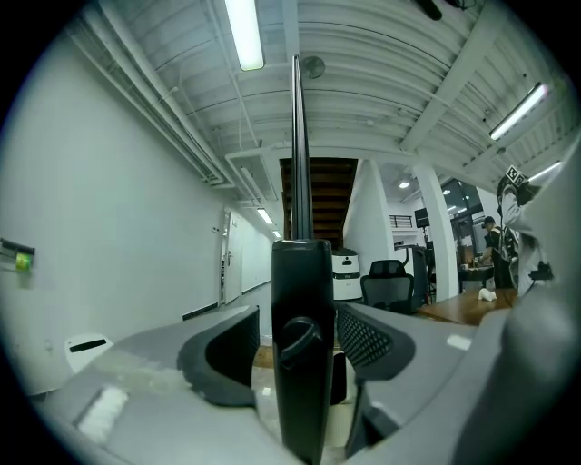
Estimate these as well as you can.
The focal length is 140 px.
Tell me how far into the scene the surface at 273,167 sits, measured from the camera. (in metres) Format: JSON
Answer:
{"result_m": 2.03}
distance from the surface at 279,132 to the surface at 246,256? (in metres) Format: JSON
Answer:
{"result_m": 3.12}
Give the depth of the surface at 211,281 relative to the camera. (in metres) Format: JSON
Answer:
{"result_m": 2.28}
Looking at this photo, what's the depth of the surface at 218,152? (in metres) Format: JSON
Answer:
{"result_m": 1.76}
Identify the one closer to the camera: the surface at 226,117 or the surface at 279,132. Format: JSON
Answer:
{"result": "surface at 226,117"}
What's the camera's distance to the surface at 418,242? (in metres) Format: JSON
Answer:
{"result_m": 4.02}
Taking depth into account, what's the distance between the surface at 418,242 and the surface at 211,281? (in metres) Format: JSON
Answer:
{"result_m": 6.38}
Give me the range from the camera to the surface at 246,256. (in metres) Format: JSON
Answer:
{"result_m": 3.73}
